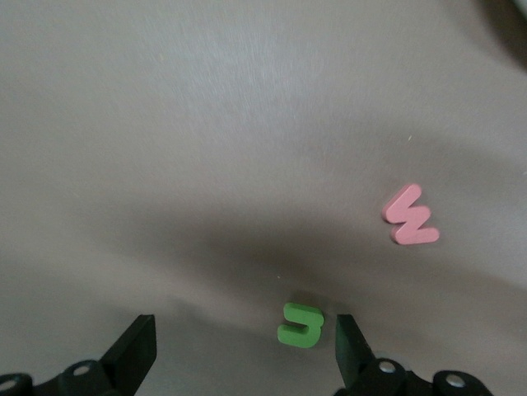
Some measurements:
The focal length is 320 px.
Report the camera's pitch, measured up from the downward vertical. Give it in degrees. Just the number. 7
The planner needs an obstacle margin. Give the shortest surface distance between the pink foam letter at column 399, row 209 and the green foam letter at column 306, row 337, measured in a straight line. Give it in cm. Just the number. 5.9
